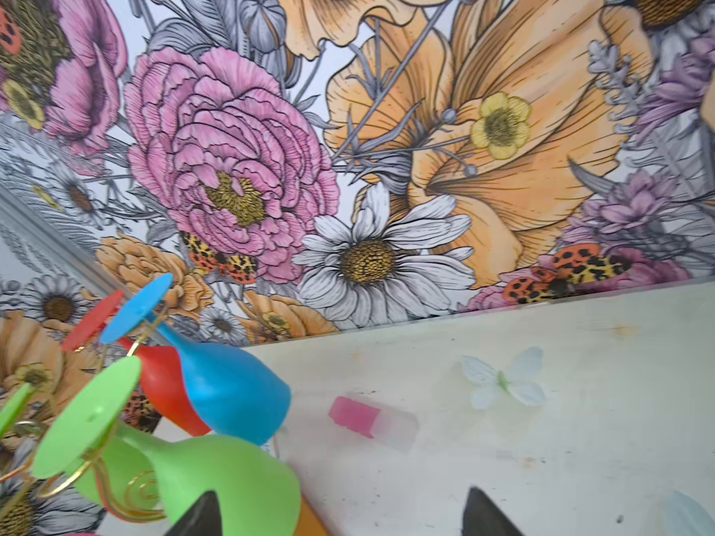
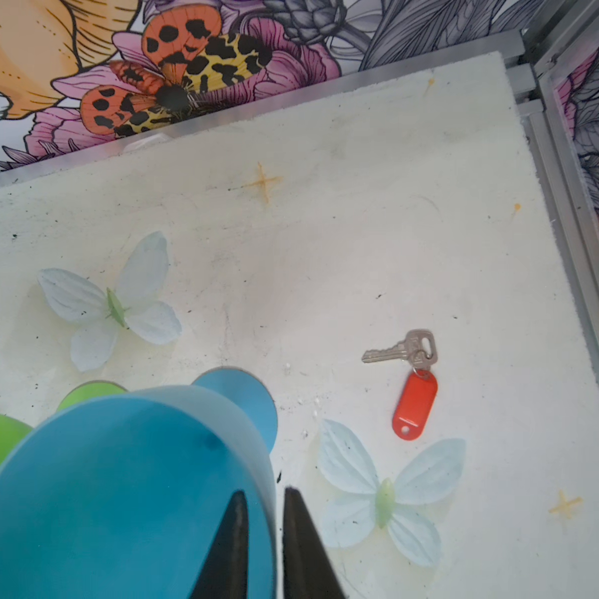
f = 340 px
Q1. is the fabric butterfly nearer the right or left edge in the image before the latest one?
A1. right

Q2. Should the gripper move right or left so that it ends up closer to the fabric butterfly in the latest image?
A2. left

